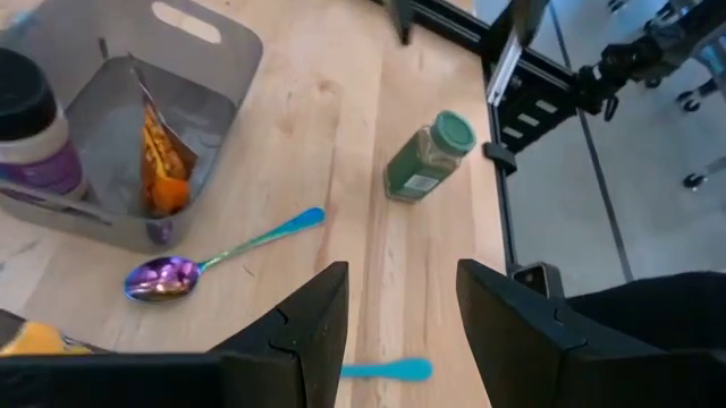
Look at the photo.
[request] If the dark lid at (32, 129) and the iridescent metal spoon at (166, 278) traded places, would the dark lid at (32, 129) then be on the left or right of the iridescent metal spoon at (166, 278) in the photo?
[reply] Right
[request] Would a rightward swipe starting at the dark lid at (32, 129), as seen by the camera, head toward the iridescent metal spoon at (166, 278)?
[reply] Yes
